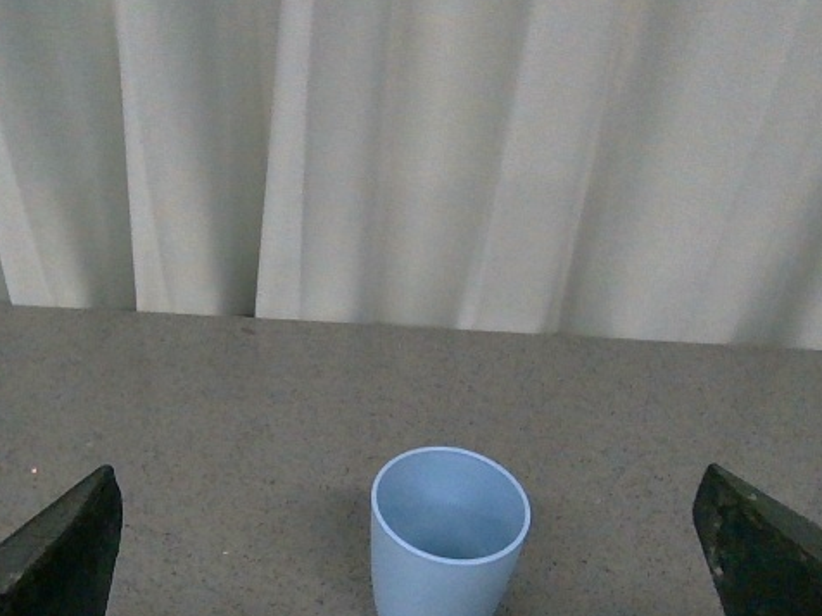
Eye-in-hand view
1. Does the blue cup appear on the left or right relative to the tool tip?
Right.
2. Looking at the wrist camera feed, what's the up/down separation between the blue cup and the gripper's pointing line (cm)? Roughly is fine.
Down by 21 cm.
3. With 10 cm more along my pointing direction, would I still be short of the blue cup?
Yes.
